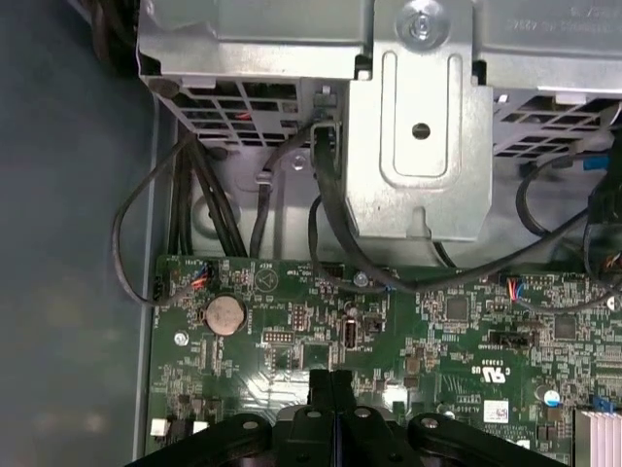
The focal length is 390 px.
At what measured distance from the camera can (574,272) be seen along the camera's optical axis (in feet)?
0.68

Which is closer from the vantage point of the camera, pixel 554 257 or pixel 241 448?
pixel 241 448

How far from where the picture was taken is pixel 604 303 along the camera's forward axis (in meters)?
0.20

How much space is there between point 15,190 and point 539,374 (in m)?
0.24

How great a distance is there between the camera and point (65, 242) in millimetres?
133

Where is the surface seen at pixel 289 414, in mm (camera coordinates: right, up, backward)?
(-6, -52, -114)

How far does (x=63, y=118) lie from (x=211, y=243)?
0.11 m

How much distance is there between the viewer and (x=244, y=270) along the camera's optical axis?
0.680ft

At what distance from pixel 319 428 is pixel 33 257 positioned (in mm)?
98

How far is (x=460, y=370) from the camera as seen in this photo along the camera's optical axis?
20.3 cm

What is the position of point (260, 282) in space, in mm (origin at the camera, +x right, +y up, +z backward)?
(-25, -24, -207)

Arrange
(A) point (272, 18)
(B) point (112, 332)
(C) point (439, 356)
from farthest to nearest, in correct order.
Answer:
(C) point (439, 356) → (B) point (112, 332) → (A) point (272, 18)

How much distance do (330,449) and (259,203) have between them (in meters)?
0.15

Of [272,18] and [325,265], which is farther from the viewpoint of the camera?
[325,265]

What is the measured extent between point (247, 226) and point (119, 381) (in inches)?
4.00

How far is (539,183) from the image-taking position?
223 millimetres

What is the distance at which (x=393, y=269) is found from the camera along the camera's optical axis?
207mm

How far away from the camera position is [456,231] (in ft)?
0.41

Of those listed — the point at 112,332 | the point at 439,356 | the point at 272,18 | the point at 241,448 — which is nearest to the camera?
the point at 241,448

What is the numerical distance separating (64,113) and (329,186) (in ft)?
0.30

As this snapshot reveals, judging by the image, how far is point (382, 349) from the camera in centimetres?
20.4

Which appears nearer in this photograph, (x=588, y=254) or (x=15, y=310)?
(x=15, y=310)

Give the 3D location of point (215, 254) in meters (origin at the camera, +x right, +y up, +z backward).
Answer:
(-0.054, -0.010, -0.224)
